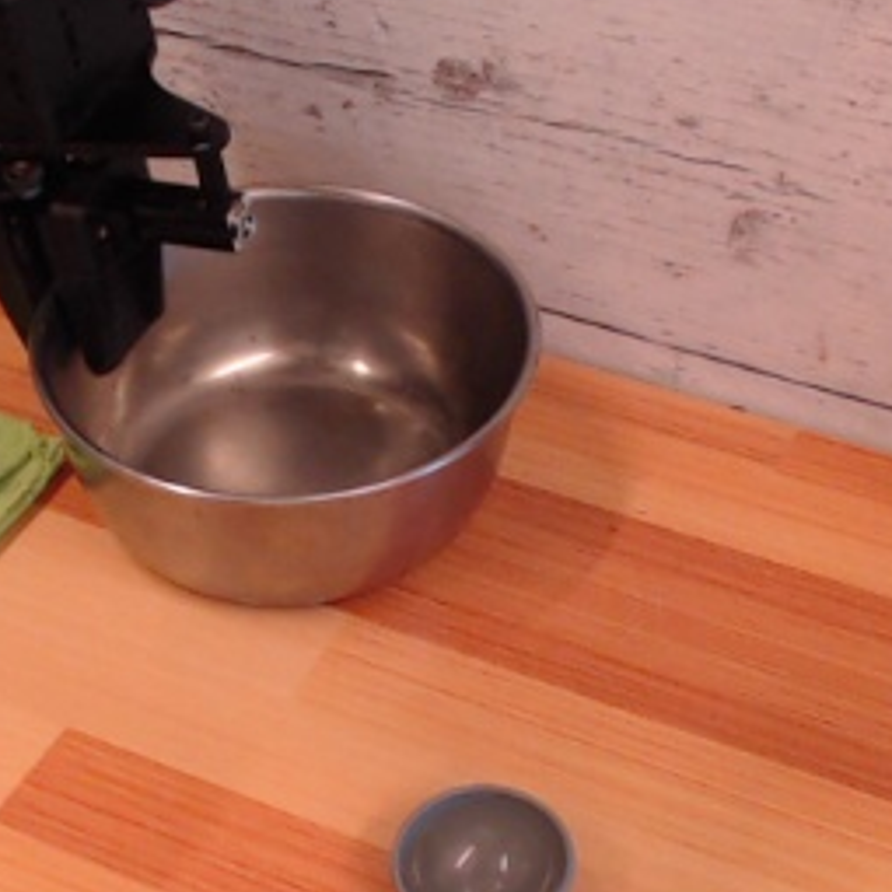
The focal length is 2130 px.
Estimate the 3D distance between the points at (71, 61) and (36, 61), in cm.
1.3
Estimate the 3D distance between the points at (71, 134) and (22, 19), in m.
0.03
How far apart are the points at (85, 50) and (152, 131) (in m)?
0.03
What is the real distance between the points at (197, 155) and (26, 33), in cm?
4.4
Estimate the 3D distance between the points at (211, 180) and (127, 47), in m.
0.04
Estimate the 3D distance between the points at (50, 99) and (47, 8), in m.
0.02
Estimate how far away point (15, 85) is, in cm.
46.2
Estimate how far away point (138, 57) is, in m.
0.49
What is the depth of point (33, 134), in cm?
47.0
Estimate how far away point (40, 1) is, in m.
0.46
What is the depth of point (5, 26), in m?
0.45
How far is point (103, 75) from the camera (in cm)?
48.0
